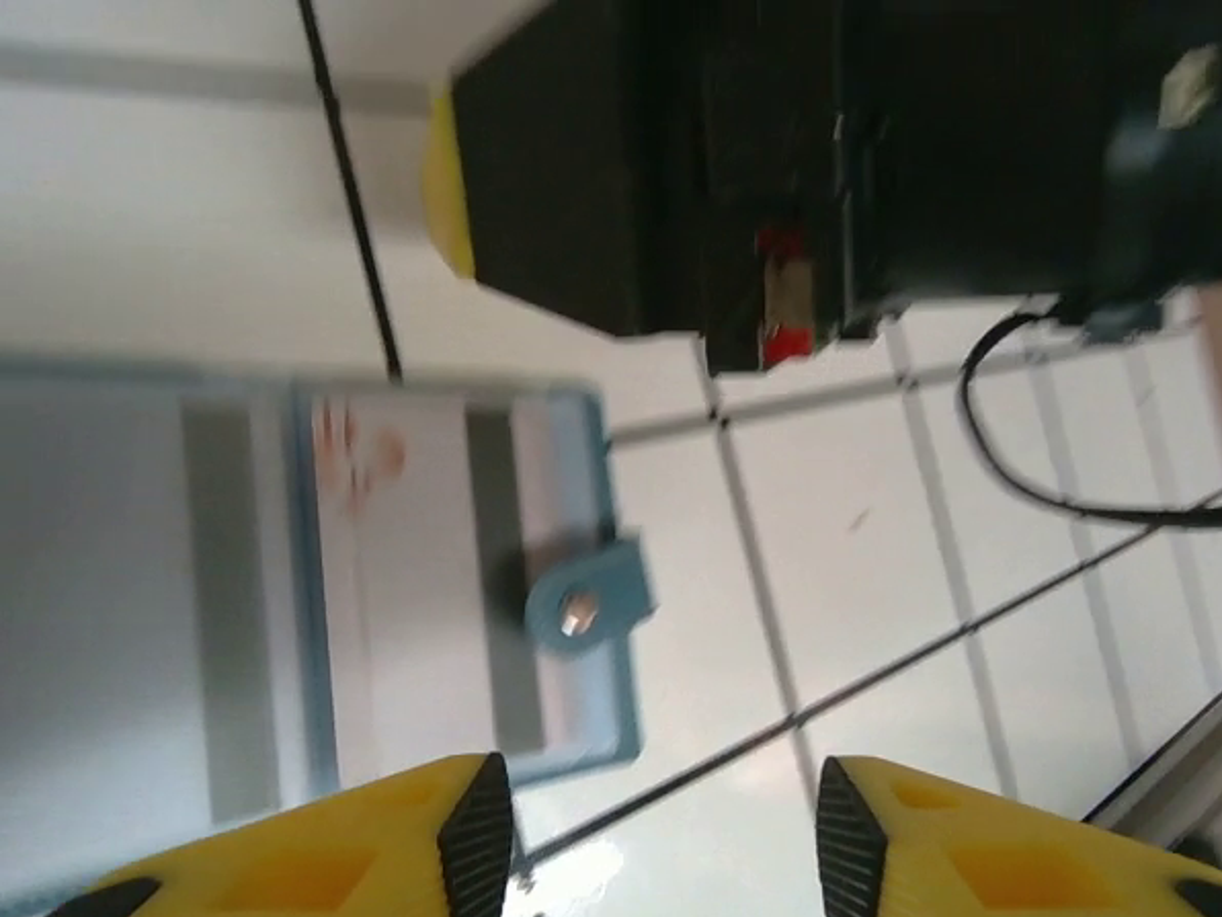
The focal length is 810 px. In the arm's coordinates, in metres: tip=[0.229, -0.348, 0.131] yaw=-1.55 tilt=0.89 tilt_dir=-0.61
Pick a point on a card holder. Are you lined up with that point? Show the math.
Card holder: at (411, 577)
Spot straight below the gripper: (371, 736)
Gap right in the image ≈ 0.007 m
Gap up in the image ≈ 0.035 m
Image right, in the arm's axes = (cos(yaw), sin(yaw)) = (cos(-1.55), sin(-1.55)) = (0.021, -1.000)
Image up, in the arm's axes = (-sin(yaw), cos(yaw)) = (1.000, 0.021)
Move = gap right × image right + gap up × image up = 0.007 × (0.021, -1.000) + 0.035 × (1.000, 0.021) = (0.035, -0.006) m
New position = tip + move = (0.229, -0.348) + (0.035, -0.006) = (0.264, -0.354) m
Length of the move = √(0.035² + (-0.006)²) = 0.036 m
Lined up (within 0.02 m)? 0.036 ≥ 0.02, so no
